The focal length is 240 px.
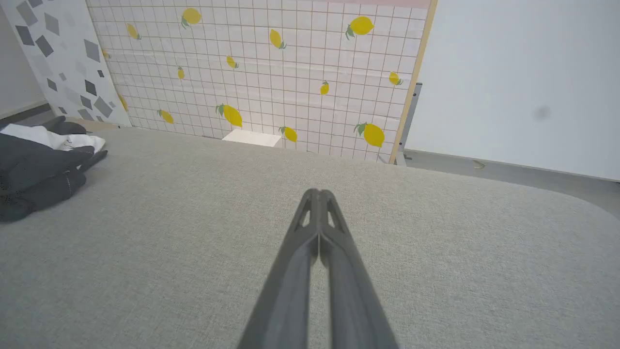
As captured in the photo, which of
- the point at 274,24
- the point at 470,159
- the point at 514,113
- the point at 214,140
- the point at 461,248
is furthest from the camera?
the point at 470,159

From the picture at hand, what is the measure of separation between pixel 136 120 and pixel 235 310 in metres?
1.295

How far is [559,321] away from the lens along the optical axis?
0.661 ft

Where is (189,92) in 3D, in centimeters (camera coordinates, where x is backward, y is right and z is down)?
(-100.1, -50.6, -34.5)

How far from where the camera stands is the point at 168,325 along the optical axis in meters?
0.192

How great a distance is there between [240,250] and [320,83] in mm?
734

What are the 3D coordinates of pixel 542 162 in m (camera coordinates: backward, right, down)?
(-0.976, 0.993, -0.050)

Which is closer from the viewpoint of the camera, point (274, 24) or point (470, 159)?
point (274, 24)

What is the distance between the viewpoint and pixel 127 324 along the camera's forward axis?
191 mm

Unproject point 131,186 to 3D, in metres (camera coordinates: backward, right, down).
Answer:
(-0.337, -0.255, 0.018)

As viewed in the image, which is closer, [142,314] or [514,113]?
[142,314]

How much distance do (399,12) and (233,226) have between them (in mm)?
763

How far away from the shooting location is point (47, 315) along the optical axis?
193mm

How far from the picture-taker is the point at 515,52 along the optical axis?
79.8 cm

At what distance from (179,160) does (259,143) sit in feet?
1.826

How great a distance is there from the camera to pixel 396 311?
0.674 ft

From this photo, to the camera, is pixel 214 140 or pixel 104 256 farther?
pixel 214 140

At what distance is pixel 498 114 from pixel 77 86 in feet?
6.233

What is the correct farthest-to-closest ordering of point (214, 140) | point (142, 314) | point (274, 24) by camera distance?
point (274, 24)
point (214, 140)
point (142, 314)

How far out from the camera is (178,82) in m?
0.985

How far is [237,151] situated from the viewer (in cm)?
45.0

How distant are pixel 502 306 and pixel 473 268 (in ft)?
0.134

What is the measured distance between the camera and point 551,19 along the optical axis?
2.370ft
